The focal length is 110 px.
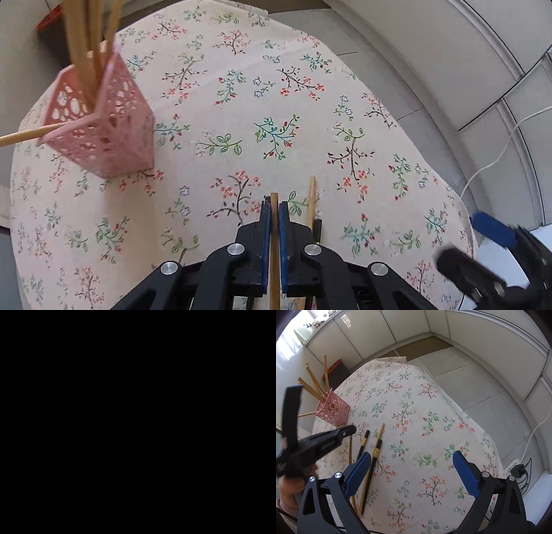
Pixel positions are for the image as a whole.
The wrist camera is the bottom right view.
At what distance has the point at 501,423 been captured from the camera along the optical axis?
382mm

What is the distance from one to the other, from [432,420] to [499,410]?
45.6 cm

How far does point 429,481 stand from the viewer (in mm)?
166

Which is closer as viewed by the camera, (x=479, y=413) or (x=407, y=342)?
(x=479, y=413)

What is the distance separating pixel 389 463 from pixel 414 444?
6.3cm

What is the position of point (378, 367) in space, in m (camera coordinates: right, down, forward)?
(-0.136, -0.226, 0.370)

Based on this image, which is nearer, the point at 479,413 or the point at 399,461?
the point at 399,461

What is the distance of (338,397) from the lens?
0.276 meters

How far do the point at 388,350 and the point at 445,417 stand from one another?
3.743 feet

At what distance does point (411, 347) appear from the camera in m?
0.885

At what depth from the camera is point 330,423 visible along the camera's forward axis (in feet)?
0.945

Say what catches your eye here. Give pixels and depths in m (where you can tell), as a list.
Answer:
- wooden chopstick (350, 447): 0.250 m
- white cable (531, 436)
- table (431, 406): 0.226 m

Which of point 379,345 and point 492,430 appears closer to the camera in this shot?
point 492,430

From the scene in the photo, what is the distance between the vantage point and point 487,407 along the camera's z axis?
43.7cm

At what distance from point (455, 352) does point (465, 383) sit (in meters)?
0.389

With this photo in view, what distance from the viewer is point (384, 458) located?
21.0cm

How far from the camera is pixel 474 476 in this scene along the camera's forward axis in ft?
0.212

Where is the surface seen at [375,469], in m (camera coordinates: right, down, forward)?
(-0.079, 0.097, 0.205)
